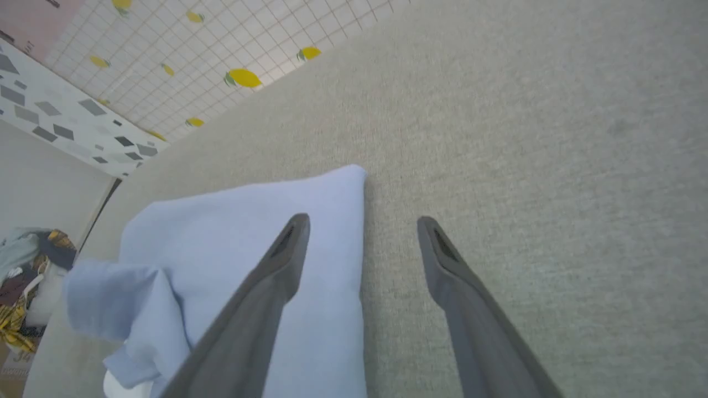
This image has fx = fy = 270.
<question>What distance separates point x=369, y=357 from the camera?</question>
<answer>14.3 centimeters.</answer>
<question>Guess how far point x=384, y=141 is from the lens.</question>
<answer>20.4 centimeters.</answer>
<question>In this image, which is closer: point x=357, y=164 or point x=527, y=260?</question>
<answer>Point x=527, y=260.</answer>
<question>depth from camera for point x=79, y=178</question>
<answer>138.2 centimeters.</answer>
